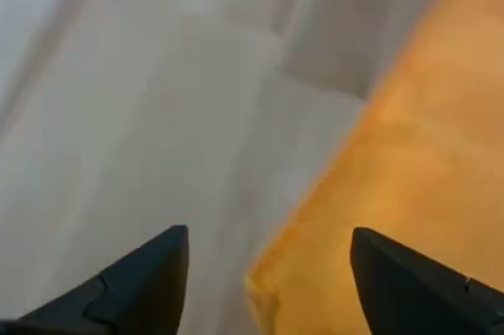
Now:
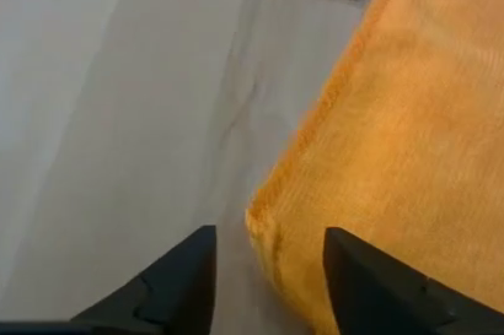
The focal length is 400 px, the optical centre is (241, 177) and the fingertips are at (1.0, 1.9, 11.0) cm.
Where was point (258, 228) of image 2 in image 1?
[258, 294]
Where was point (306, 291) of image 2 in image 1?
out of view
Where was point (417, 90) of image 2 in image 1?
[409, 177]
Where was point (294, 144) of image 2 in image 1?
[294, 217]
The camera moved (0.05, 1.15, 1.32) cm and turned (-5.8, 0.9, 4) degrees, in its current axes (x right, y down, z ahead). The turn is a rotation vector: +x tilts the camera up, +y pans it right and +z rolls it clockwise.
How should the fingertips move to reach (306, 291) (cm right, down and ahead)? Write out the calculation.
Match in image 1: out of view, so can't triangulate
Depth ≈ 11.6 cm
Right of the camera = (x − centre x) × depth ÷ focal length = (306 − 241) × 11.6 ÷ 400 = 1.9 cm
Down from the camera = (y − centre y) × depth ÷ focal length = (291 − 177) × 11.6 ÷ 400 = 3.3 cm
Offset = (right, down, depth) − fingertips = (1.9, 3.3, 11.6) − (1.0, 1.9, 11.0) = (0.9, 1.4, 0.6) cm
Between the fingers? maybe
